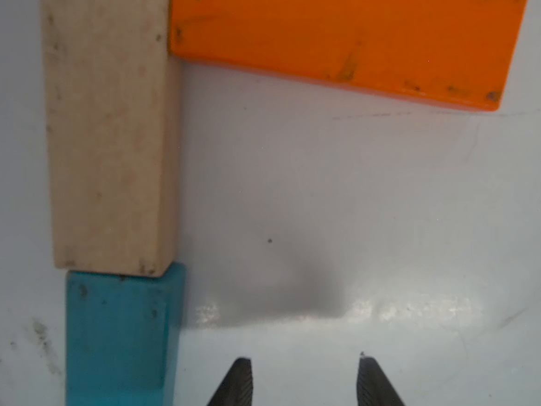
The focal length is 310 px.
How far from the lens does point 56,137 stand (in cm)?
8.6

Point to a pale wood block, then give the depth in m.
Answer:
(111, 98), 0.083 m

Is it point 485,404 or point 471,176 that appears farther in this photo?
point 485,404

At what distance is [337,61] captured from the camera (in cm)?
7.9

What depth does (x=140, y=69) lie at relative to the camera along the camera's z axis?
0.082 metres

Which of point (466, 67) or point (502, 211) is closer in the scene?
point (466, 67)

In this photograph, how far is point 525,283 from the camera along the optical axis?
10.3cm

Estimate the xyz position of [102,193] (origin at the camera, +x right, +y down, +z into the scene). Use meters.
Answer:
(-0.044, -0.002, 0.089)

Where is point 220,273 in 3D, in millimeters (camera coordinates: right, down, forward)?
(-16, 22, 108)

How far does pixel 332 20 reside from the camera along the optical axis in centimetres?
7.7

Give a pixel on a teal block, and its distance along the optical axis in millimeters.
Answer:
(119, 378), 102 millimeters

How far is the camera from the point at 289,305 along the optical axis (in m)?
0.110

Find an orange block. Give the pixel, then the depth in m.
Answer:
[347, 21], 0.077 m

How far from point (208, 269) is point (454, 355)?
9.6cm

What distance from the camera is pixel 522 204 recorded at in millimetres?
97

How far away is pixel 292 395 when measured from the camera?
11.9cm

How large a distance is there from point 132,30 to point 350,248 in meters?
0.084

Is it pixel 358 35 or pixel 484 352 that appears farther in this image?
pixel 484 352

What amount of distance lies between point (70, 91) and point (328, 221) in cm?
7.7
